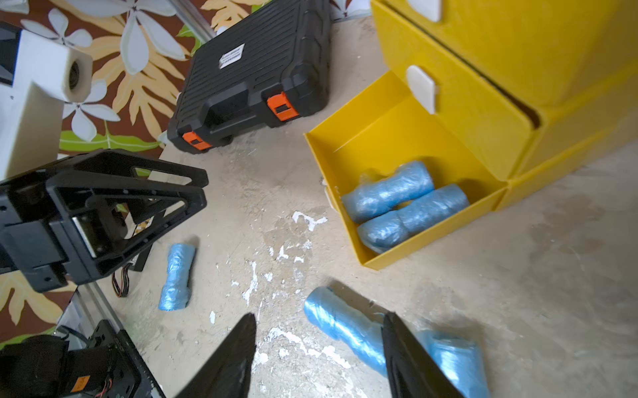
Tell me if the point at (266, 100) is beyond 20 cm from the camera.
Yep.
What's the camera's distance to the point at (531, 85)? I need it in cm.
10.7
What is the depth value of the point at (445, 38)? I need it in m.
0.147
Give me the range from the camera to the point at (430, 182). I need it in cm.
23.6
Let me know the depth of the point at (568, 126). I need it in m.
0.123
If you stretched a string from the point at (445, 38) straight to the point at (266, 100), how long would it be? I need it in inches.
11.6
